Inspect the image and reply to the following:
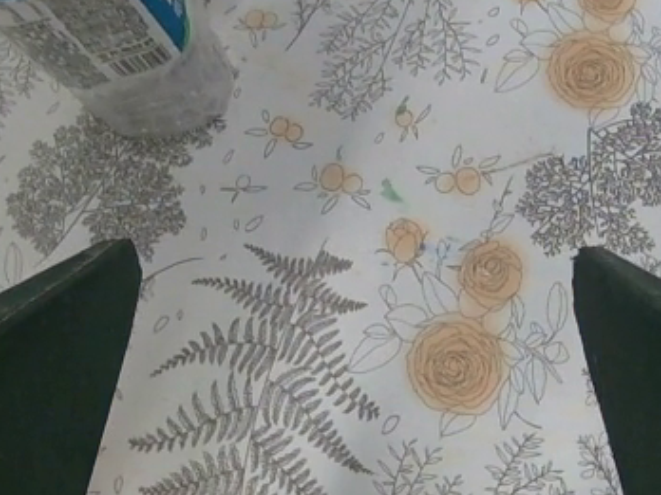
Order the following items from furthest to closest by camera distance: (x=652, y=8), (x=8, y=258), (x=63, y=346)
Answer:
1. (x=8, y=258)
2. (x=652, y=8)
3. (x=63, y=346)

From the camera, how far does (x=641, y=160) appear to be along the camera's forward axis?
1.045 feet

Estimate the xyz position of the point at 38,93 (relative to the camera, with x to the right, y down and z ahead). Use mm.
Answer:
(-147, -78, 374)

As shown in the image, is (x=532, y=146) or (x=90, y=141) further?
(x=90, y=141)

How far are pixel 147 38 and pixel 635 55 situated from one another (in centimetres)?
21.6

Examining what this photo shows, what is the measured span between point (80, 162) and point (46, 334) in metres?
0.264

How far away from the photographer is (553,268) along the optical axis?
1.030 feet

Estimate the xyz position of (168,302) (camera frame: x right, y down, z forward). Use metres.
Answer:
(-0.072, 0.024, 0.337)

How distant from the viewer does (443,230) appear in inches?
12.81

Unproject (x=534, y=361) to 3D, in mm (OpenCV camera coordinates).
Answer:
(83, 46, 307)

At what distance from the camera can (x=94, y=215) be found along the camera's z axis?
13.91 inches

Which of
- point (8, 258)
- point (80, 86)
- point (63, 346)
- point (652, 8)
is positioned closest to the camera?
point (63, 346)

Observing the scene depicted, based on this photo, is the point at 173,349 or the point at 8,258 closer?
the point at 173,349

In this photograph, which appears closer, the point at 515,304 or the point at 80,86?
the point at 80,86

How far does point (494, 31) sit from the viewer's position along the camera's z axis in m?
0.343

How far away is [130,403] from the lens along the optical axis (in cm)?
33.0

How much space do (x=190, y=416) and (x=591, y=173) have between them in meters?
0.201

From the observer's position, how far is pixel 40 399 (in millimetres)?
114

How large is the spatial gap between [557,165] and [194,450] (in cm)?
19.7

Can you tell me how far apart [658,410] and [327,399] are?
212 millimetres

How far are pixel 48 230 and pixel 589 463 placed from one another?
0.258m

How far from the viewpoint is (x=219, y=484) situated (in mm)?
316

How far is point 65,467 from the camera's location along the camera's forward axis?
0.404 feet
